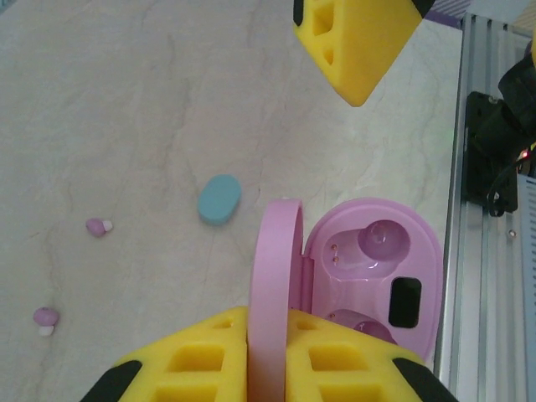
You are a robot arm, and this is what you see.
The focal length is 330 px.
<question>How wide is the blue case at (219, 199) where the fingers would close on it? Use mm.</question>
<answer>~44 mm</answer>
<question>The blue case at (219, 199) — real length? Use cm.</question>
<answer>~6.1 cm</answer>
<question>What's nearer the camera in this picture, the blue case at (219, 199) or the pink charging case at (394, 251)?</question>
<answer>the pink charging case</answer>
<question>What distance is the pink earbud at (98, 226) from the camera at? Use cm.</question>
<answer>~35.5 cm</answer>
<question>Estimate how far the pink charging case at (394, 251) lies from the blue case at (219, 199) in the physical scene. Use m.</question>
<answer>~0.286 m</answer>
